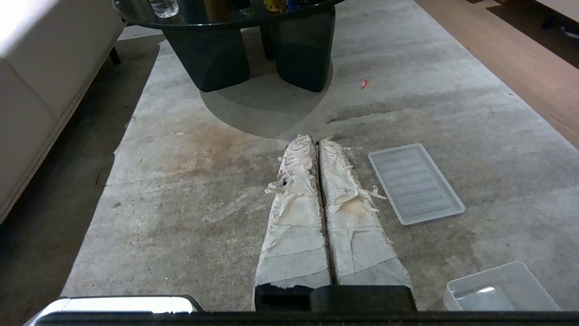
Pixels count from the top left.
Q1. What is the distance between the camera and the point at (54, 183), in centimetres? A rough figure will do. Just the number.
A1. 102

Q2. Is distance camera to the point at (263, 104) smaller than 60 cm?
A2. No

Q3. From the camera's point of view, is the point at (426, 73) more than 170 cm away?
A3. No

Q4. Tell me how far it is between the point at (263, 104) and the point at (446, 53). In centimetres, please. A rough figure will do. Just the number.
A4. 86

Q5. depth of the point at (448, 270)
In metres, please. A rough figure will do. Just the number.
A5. 0.69

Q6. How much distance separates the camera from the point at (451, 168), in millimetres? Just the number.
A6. 877

